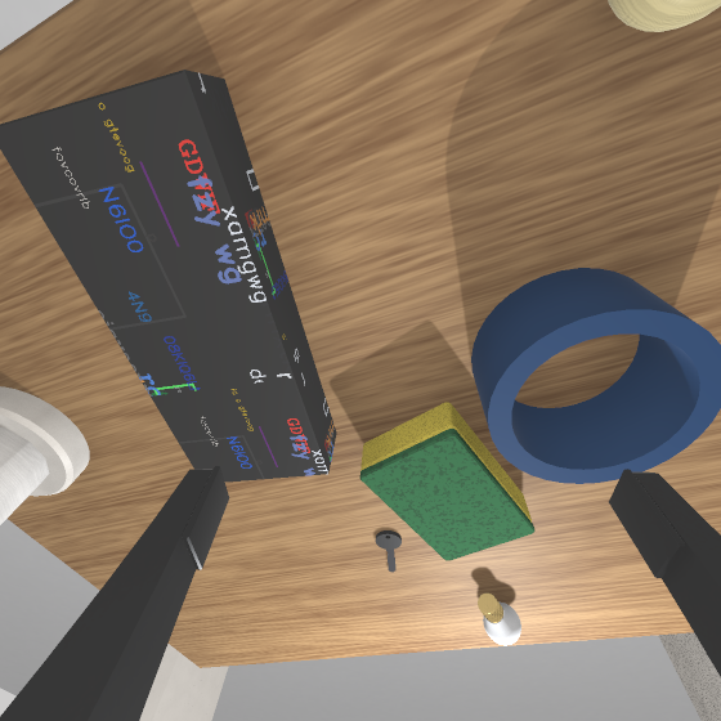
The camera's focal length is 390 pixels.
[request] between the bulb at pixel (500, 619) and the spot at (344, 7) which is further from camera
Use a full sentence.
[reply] Of the bulb at pixel (500, 619) and the spot at (344, 7), the more remote from the camera is the bulb at pixel (500, 619).
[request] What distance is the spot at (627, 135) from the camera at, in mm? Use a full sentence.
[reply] Measured from the camera, the spot at (627, 135) is 156 mm away.
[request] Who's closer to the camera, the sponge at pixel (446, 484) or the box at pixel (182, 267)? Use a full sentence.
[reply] In this photo, of the sponge at pixel (446, 484) and the box at pixel (182, 267), the one closer to the camera is the box.
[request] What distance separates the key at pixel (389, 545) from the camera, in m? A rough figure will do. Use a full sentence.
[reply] The camera is separated from the key at pixel (389, 545) by 0.31 m.
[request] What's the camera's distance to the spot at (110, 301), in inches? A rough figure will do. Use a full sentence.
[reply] The spot at (110, 301) appears at a camera distance of 7 in.
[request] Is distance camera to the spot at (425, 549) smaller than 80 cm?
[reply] Yes.
